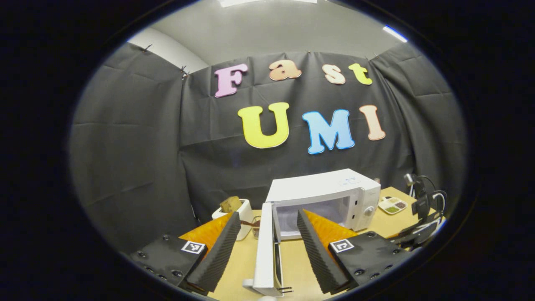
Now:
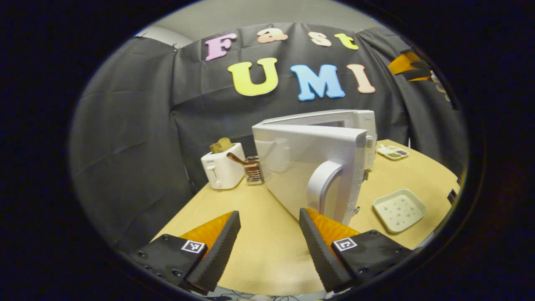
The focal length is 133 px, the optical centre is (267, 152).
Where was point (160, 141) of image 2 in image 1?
[168, 183]
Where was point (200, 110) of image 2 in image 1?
[209, 156]
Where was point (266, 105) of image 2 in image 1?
[275, 158]
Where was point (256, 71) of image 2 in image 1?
[266, 118]
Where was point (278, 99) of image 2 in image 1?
[287, 152]
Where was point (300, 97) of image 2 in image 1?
[309, 150]
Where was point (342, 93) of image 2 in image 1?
[352, 143]
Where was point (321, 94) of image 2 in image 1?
[331, 146]
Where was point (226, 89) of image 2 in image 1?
[236, 137]
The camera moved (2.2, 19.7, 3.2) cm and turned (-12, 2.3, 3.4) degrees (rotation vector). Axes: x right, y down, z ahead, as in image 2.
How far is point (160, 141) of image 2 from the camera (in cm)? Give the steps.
Match in image 1: (168, 183)
Lens distortion: too large to triangulate
Depth by eye ≈ 62.6 cm
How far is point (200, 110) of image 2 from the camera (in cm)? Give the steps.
Match in image 1: (209, 156)
Lens distortion: too large to triangulate
Depth by eye ≈ 76.6 cm
